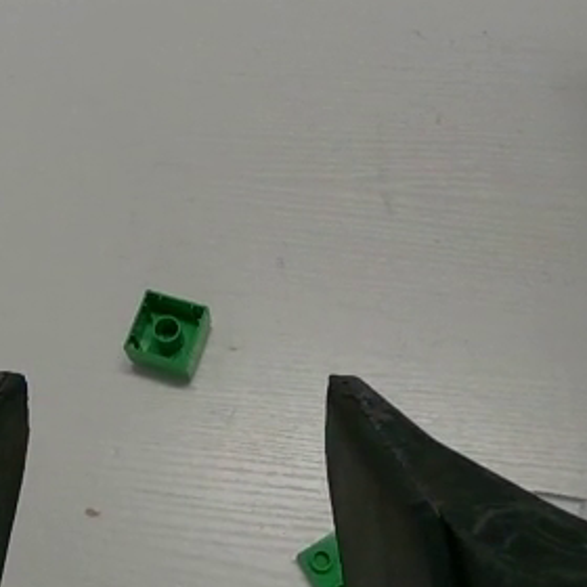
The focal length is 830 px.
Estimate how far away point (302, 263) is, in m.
0.419
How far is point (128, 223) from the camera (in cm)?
43.8
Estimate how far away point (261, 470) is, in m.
0.378
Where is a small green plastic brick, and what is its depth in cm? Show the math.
Location: (168, 334)
Edge pixels: (157, 369), (180, 299)
Apparent size = sqrt((180 - 157)**2 + (369 - 299)**2) = 74 px
Physical size ~ 3.5 cm
Distance = focal length * physical size / apparent size = 830 * 3.5 / 74 = 39.3 cm
